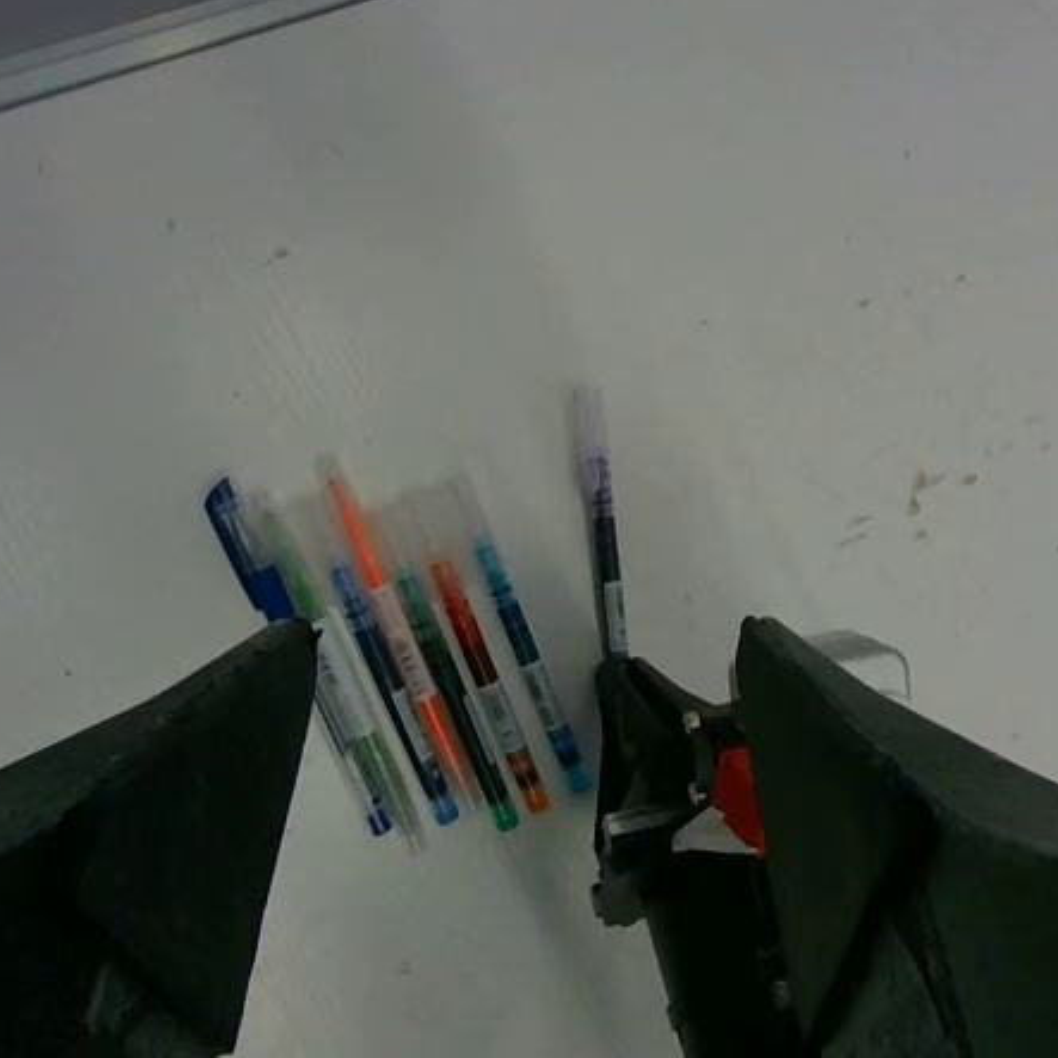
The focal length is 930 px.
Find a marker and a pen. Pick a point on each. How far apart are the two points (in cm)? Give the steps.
Marker: pixel (486, 550), depth ≈ 38.1 cm
Pen: pixel (385, 521), depth ≈ 36.8 cm
Difference across the image ≈ 4.0 cm
Depth difference = 38.1 - 36.8 = 1.3 cm
Total distance = √(difference across the image² + depth difference²) = √(4.0² + 1.3²) = 4.2 cm
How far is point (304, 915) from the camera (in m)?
0.354
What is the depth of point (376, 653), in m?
0.361
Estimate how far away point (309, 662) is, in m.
0.146
